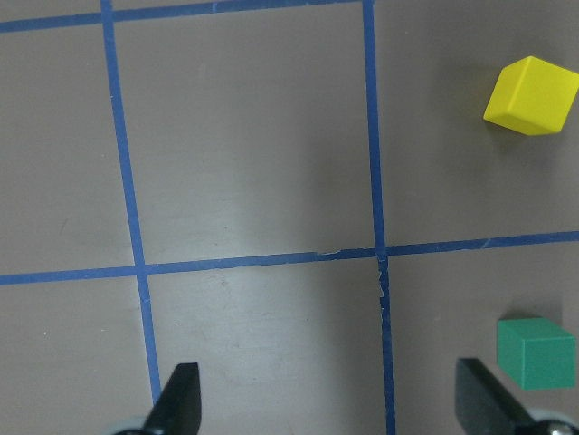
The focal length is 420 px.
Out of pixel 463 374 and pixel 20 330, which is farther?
pixel 20 330

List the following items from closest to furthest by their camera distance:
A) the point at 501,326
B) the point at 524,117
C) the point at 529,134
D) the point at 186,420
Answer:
the point at 186,420, the point at 524,117, the point at 529,134, the point at 501,326

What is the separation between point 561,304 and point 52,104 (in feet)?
1.724

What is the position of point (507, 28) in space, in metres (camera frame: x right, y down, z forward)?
(0.196, -0.173, 0.380)

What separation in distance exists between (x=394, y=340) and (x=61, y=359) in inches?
13.25

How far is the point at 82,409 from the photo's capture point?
431 mm

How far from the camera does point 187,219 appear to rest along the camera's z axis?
40.4 cm

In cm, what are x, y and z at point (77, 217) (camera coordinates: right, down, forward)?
(-20.7, -0.2, 40.4)

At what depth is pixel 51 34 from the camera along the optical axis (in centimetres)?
38.1

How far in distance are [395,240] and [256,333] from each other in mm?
165

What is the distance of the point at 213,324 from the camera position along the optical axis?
1.373ft

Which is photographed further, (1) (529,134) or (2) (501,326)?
(2) (501,326)

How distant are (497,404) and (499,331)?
336 mm

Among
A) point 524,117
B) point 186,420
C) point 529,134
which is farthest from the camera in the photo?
point 529,134

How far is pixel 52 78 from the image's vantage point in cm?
38.6

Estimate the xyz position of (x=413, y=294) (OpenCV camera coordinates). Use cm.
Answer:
(12.0, 7.4, 41.4)

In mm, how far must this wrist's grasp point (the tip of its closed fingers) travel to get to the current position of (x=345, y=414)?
310

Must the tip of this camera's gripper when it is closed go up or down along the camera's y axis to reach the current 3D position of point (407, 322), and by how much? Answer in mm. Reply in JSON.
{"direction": "down", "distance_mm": 45}

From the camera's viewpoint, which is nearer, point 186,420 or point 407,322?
point 186,420

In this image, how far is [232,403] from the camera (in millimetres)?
430

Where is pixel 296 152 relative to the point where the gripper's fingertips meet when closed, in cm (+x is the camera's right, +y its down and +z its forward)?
(-0.8, -12.0, 23.5)

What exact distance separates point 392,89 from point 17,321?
430 mm

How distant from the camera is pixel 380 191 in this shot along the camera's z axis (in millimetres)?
400

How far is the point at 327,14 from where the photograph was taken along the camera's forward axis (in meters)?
0.378

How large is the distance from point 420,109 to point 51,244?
1.232 feet

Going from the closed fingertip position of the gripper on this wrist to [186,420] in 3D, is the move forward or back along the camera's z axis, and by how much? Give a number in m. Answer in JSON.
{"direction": "back", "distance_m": 0.032}

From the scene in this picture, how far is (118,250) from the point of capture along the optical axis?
0.408 m
